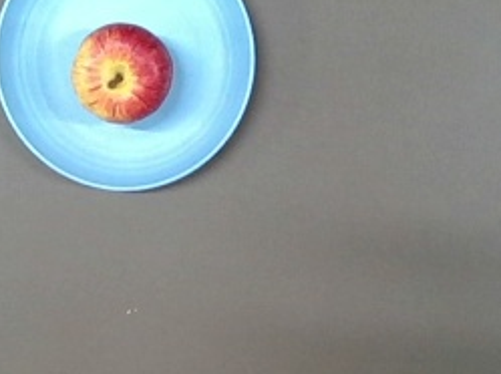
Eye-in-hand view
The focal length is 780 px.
**Question:** Jaw opening for the small red-and-yellow apple at pixel x=123, y=71? Roughly is fine.
**Answer:** approx. 0.07 m

**Question:** Along the viewing direction, how far away is the small red-and-yellow apple at pixel x=123, y=71? Roughly is fine.
**Answer:** approx. 0.55 m

